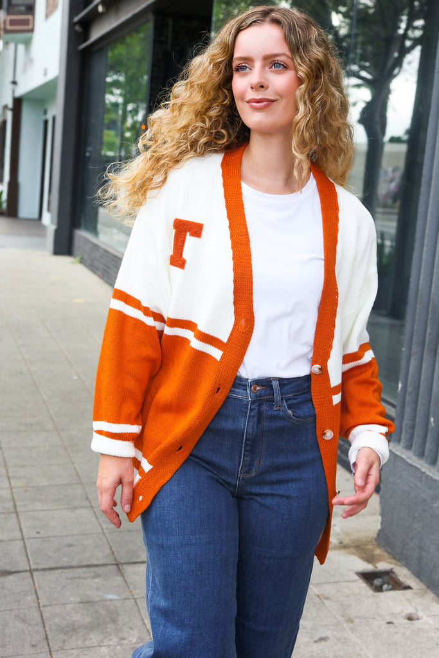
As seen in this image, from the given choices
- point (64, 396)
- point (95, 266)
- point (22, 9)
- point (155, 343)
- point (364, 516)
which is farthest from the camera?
point (22, 9)

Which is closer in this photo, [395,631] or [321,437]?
[321,437]

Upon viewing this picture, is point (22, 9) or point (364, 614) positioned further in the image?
point (22, 9)

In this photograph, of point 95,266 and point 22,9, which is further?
point 22,9

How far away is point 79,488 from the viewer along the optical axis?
4.46 m

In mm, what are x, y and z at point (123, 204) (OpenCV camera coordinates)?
(-245, -318, 2041)

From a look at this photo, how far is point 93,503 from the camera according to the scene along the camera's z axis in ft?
14.0

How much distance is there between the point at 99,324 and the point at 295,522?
7.18 m

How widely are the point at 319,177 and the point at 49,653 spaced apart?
1.97 m

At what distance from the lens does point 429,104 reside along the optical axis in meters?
4.91

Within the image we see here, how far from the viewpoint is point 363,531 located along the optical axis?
4.09m

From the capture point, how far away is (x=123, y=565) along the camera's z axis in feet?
11.8

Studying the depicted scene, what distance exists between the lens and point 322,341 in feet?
6.43

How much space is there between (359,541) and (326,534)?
1.92m

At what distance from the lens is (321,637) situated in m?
3.12

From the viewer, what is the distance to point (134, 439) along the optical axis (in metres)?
1.92

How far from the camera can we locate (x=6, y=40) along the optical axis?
2175 cm

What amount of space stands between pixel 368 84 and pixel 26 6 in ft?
58.1

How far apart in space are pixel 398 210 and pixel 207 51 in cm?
335

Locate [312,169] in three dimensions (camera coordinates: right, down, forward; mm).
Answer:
(247, -427, 2131)

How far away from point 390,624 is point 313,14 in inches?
183

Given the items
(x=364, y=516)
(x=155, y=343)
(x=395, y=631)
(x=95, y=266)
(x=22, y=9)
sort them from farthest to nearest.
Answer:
(x=22, y=9) → (x=95, y=266) → (x=364, y=516) → (x=395, y=631) → (x=155, y=343)

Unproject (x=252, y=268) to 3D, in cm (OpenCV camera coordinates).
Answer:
(8, -14, 188)
